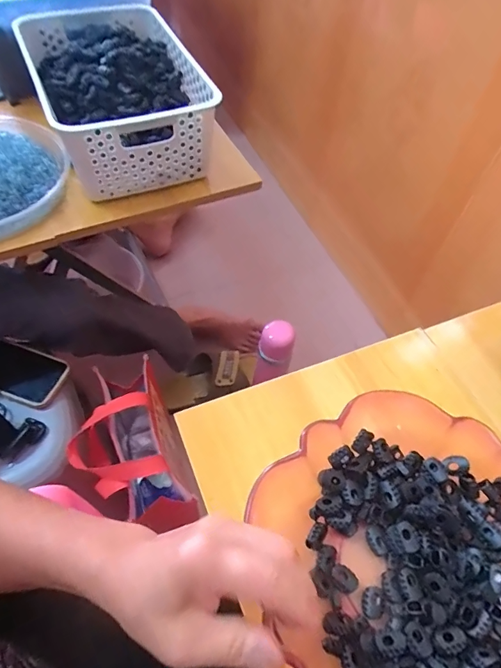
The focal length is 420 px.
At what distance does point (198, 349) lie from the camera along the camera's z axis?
0.938 metres

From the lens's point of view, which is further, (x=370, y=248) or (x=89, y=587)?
(x=370, y=248)

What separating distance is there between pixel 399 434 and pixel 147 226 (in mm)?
884

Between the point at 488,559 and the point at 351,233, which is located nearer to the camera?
the point at 488,559

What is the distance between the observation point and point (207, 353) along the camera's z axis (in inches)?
37.48

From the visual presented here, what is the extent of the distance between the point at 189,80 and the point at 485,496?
590 mm

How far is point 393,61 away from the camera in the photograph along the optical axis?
2.843ft

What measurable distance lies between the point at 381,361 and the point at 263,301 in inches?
32.27

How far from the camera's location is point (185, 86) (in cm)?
58.1

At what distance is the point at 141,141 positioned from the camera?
50.7 cm

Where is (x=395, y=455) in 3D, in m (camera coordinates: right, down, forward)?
(0.129, 0.109, 0.377)

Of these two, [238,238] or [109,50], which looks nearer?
[109,50]

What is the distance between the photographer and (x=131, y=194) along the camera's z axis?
56.6 cm

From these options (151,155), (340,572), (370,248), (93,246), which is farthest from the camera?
(370,248)

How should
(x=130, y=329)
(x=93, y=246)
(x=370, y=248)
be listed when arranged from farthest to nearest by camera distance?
(x=370, y=248), (x=93, y=246), (x=130, y=329)

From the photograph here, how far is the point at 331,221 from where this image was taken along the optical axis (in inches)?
49.84

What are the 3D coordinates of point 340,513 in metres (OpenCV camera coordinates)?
(0.072, 0.145, 0.341)

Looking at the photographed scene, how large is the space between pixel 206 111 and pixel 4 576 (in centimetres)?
49.7

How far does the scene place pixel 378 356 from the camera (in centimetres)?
46.0

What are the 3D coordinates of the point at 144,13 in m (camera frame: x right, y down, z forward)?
(-0.152, -0.459, 0.616)

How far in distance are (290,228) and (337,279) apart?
206mm

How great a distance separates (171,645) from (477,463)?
0.282 meters

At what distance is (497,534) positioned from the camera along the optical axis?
13.24 inches
